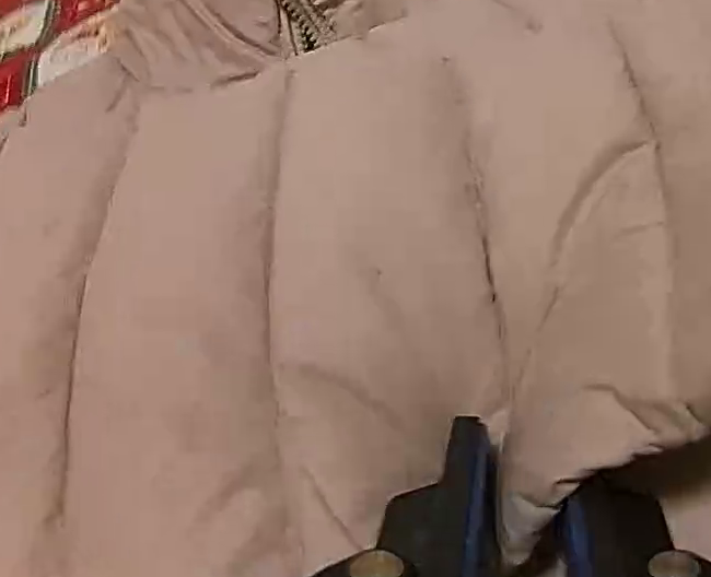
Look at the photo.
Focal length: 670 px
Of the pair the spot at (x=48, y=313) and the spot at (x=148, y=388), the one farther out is the spot at (x=48, y=313).
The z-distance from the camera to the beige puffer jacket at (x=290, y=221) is 18.7 cm.
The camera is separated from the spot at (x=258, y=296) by 17.5 cm.
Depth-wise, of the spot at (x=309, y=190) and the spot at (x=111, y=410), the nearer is the spot at (x=111, y=410).
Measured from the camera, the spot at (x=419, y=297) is 15.1 cm away.
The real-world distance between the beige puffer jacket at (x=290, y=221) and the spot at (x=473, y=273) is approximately 5.8 cm.
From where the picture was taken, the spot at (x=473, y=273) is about 15.3 cm away.
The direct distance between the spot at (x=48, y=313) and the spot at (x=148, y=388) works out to 5.7 cm.
